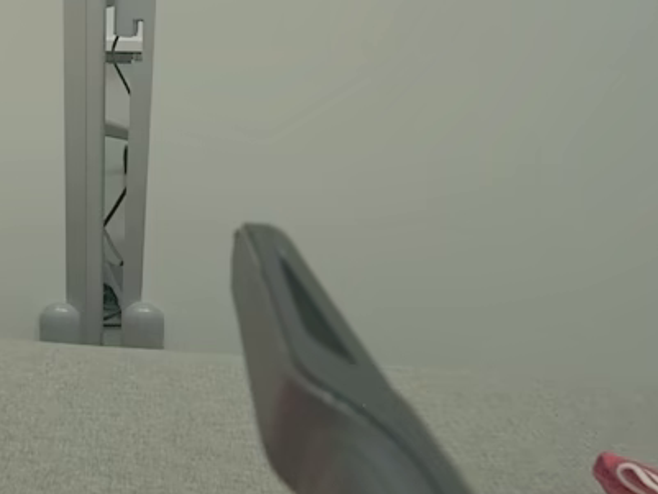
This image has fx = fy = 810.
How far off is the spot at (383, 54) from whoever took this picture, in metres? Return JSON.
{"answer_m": 0.695}

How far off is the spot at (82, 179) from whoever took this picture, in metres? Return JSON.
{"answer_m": 0.689}

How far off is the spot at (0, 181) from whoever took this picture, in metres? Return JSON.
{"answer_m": 0.669}

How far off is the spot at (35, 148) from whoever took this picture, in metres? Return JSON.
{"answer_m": 0.664}

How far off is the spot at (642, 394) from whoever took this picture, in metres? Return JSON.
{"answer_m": 0.510}

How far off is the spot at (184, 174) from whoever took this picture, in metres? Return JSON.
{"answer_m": 0.709}

